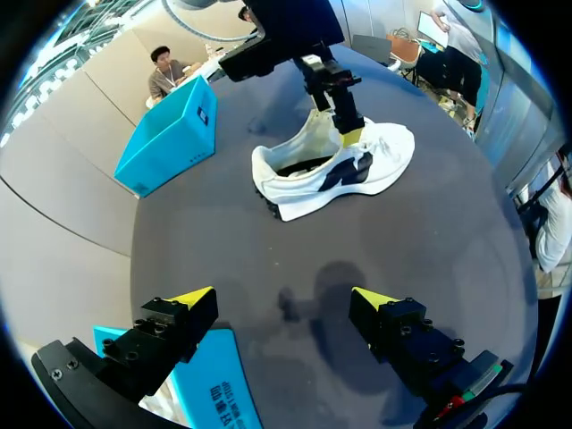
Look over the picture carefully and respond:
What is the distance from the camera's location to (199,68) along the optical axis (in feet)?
4.296

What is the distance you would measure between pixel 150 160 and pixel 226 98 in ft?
1.267

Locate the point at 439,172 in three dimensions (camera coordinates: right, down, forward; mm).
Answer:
(297, -90, 263)

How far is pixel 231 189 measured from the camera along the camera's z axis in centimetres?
38.0

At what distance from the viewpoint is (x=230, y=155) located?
0.429 metres

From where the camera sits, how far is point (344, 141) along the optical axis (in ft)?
0.673

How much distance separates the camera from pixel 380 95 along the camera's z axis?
1.260 ft

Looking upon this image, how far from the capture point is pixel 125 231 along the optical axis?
4.128 feet

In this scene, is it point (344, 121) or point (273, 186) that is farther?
point (273, 186)

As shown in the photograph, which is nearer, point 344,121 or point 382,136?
point 344,121

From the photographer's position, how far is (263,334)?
0.249m

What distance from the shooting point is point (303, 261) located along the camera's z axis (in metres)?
0.280

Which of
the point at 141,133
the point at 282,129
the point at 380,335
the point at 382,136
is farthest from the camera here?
the point at 141,133

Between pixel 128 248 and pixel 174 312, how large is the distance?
174.7cm

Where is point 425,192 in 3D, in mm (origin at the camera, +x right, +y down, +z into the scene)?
(246, -46, 259)

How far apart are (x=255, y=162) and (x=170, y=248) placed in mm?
292

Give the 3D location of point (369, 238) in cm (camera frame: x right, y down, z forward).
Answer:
(12.9, 2.9, 26.4)

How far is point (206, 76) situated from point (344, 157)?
163.1 cm

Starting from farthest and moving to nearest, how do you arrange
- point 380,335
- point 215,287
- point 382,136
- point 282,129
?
point 282,129, point 215,287, point 382,136, point 380,335

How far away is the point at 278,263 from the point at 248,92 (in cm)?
60.2

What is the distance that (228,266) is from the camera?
0.311m

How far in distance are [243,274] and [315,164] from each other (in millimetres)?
215

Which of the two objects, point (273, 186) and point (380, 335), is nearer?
point (380, 335)
